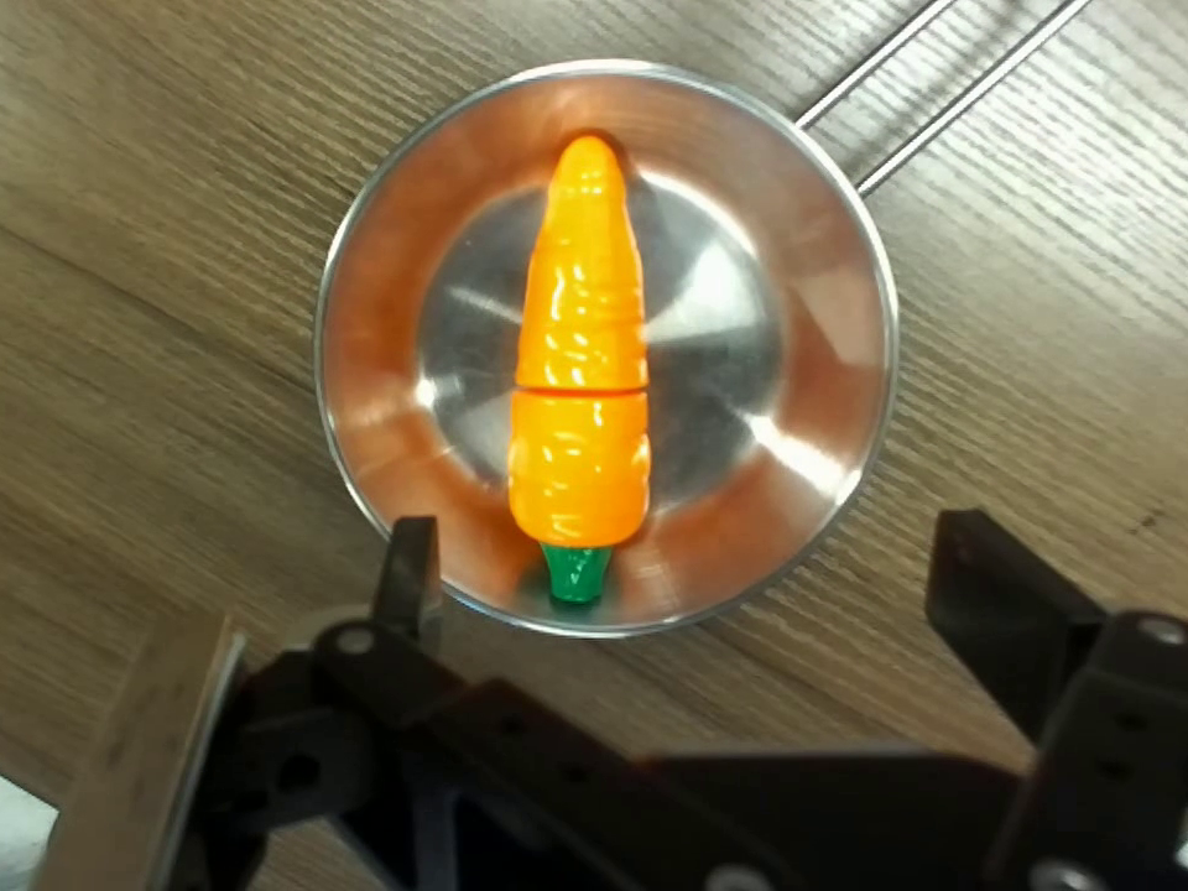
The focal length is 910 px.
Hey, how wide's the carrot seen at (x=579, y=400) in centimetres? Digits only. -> 3
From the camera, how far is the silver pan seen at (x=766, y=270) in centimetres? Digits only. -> 22
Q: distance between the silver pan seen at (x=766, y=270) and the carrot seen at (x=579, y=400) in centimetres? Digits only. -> 6
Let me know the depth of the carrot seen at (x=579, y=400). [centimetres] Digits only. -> 20
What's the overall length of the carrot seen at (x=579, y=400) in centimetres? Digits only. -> 11
